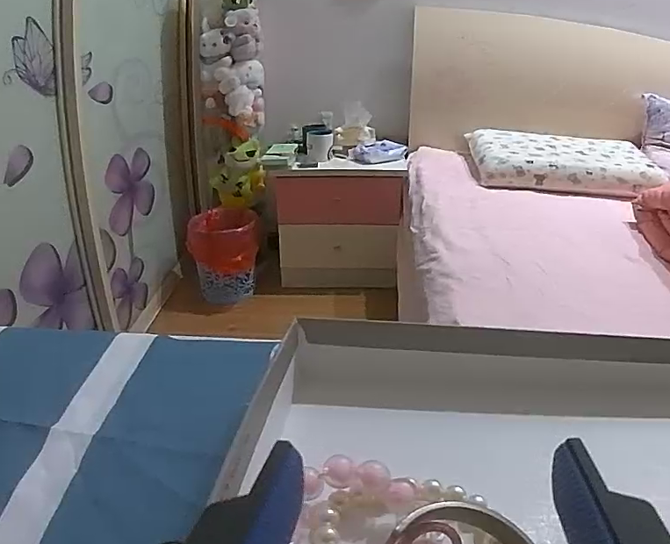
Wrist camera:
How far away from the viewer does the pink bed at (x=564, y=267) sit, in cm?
Depth: 112.6 cm.
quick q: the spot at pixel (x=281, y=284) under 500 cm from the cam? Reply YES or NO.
YES
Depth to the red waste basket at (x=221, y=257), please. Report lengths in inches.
72.6 in or so.
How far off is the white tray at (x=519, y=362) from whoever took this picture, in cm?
It's roughly 25.5 cm from the lens.
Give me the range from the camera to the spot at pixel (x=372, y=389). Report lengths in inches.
The camera is 10.3 in from the spot at pixel (x=372, y=389).
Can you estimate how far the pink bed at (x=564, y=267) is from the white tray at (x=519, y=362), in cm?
Estimated: 96.6 cm.
